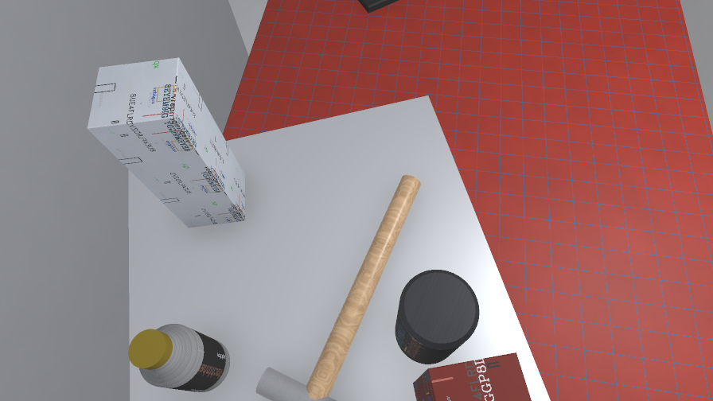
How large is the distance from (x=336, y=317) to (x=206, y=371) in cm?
14.2

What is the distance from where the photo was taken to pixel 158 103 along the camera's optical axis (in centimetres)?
35.8

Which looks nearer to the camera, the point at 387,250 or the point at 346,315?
the point at 346,315

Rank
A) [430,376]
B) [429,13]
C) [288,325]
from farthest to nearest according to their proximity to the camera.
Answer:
[429,13] > [288,325] > [430,376]

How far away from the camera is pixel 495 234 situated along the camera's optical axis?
51.5cm

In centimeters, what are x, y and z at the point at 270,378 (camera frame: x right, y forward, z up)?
(-8.5, 43.3, -17.6)

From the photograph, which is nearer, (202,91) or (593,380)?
(593,380)

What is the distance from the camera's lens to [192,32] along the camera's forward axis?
1.148m

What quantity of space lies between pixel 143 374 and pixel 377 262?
0.244 metres

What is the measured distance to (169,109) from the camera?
355 millimetres

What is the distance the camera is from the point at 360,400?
0.443 m

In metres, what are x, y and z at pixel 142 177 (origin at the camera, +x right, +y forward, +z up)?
(-0.207, 0.424, 0.023)

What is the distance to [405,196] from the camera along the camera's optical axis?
1.686 feet

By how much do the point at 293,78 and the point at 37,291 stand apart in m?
0.570

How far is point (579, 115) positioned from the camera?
0.582 m

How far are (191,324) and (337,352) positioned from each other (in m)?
0.170

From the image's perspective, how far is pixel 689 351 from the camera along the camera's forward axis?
0.449 meters
